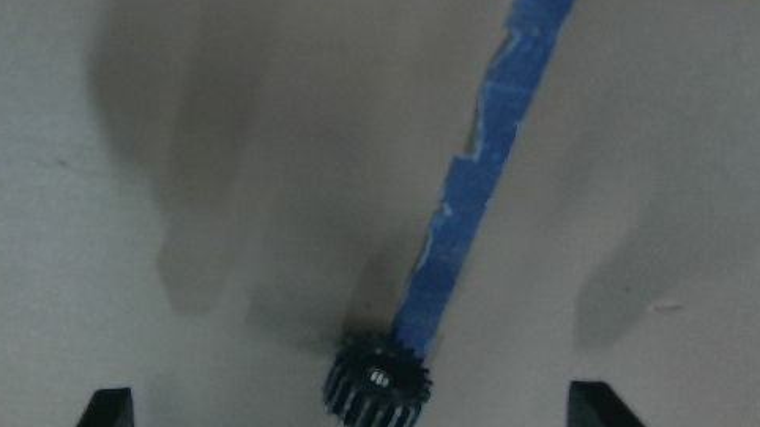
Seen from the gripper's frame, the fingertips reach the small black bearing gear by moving 6 millimetres right, 7 millimetres up and 7 millimetres back.
